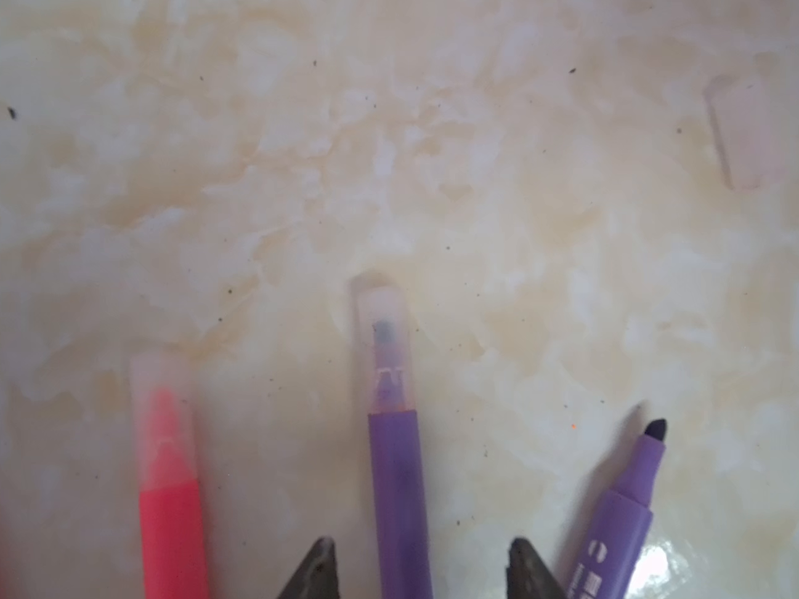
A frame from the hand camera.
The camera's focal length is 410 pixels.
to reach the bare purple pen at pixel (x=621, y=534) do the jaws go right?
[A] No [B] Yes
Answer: B
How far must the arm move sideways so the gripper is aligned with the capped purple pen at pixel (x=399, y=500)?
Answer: Left by 0.5 cm
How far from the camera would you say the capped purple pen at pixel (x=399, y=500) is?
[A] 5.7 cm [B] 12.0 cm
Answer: B
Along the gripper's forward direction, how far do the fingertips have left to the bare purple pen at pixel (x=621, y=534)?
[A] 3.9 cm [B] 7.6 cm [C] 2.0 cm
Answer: C
